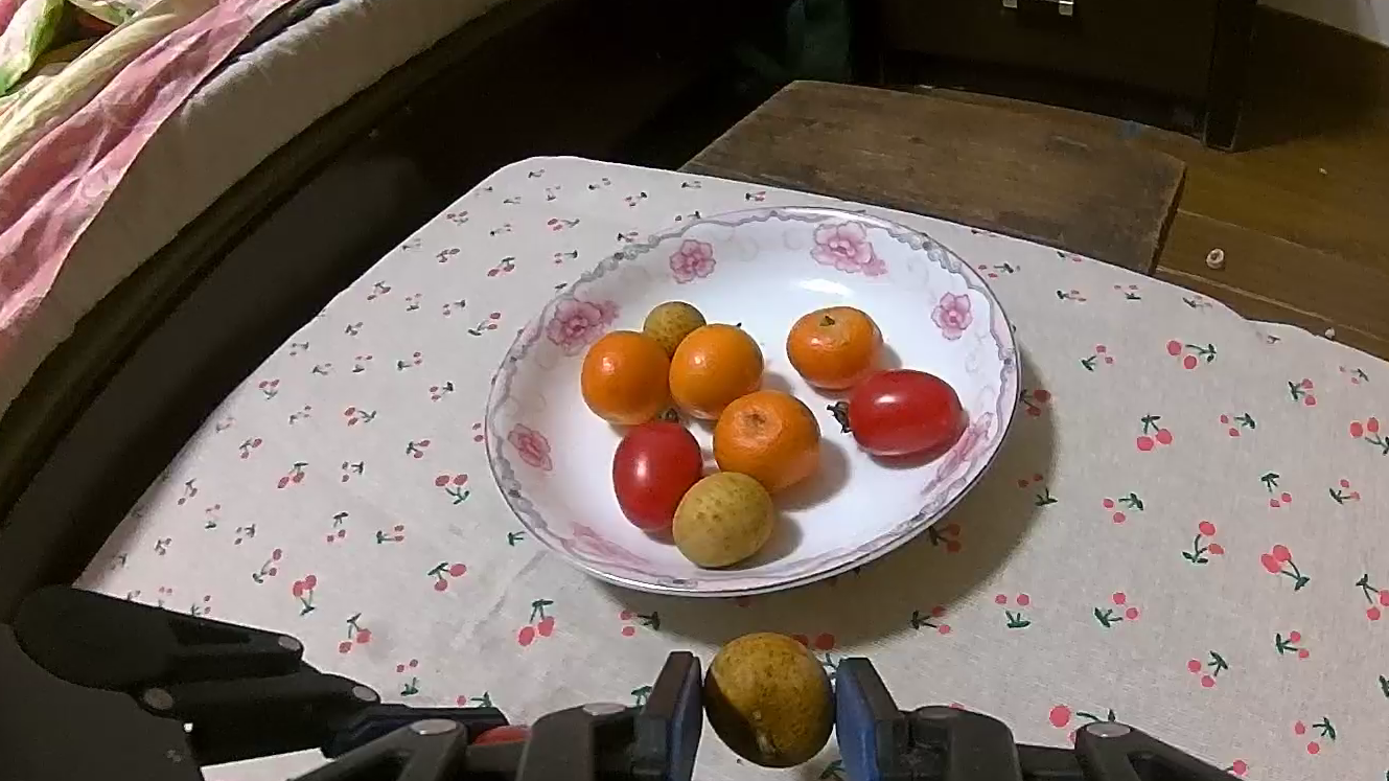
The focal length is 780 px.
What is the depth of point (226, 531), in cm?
30.4
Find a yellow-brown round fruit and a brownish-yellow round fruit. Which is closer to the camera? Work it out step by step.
Yellow-brown round fruit: pixel (765, 684), depth ≈ 13.8 cm
Brownish-yellow round fruit: pixel (672, 321), depth ≈ 29.4 cm
Depths: 13.8 < 29.4
Closer: yellow-brown round fruit
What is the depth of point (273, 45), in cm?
34.8
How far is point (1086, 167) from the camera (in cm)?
39.5
